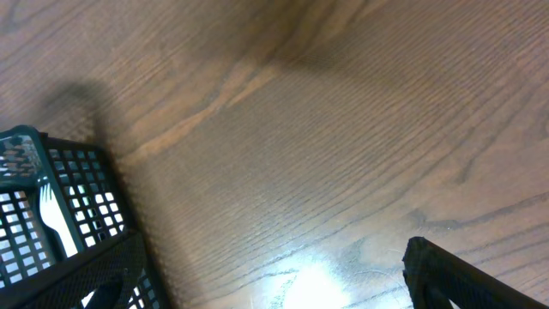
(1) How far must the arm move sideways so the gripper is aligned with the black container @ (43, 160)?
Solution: Left by 19.5 cm
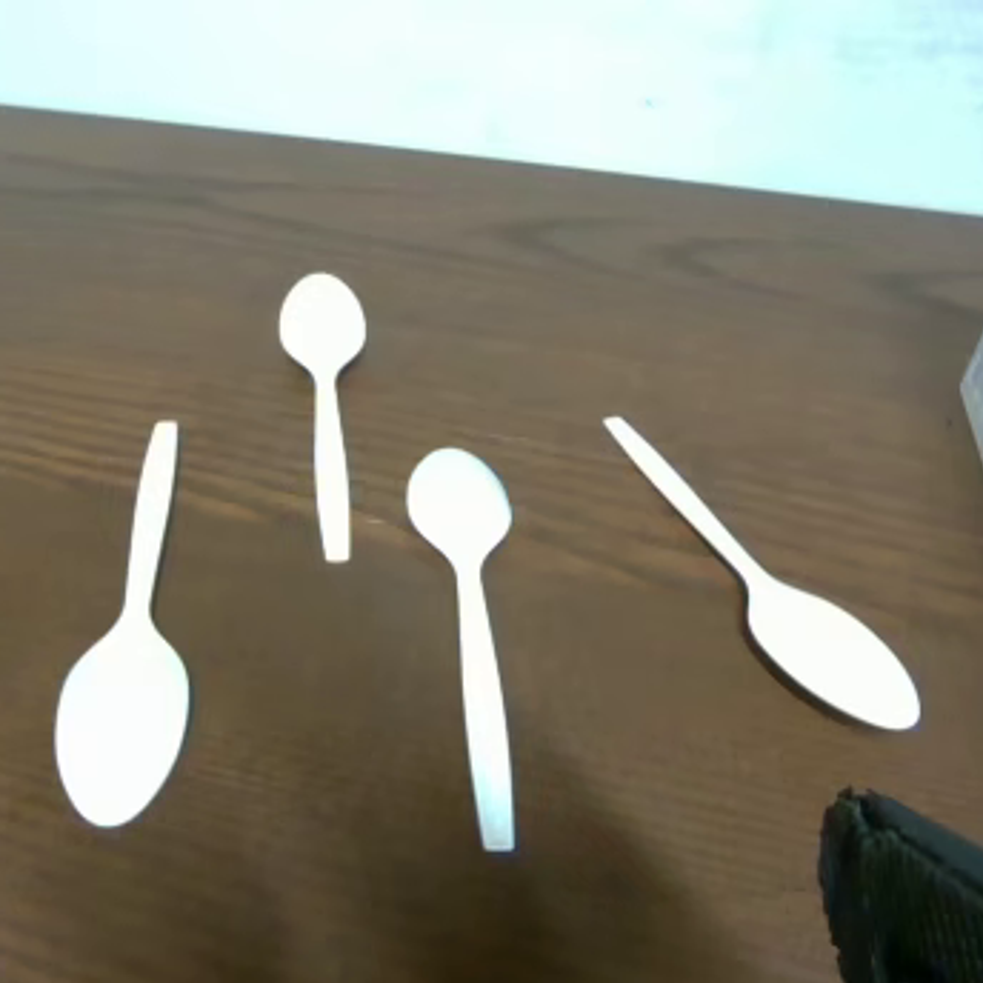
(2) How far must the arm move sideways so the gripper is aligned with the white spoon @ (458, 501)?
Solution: Right by 3.0 cm
